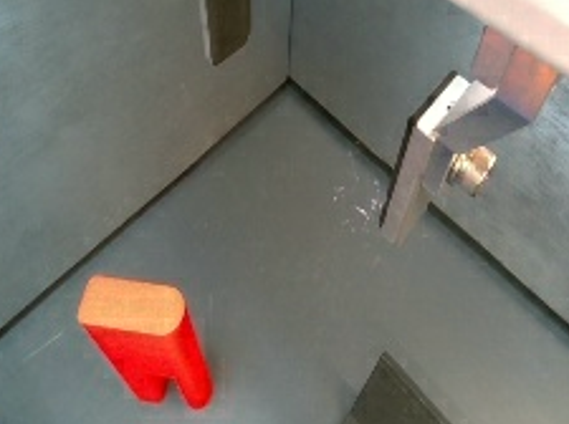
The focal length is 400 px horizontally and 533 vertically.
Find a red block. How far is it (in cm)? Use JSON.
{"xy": [145, 329], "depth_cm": 18.9}
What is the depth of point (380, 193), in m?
0.35
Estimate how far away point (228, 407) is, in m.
0.27
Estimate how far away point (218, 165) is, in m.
0.37
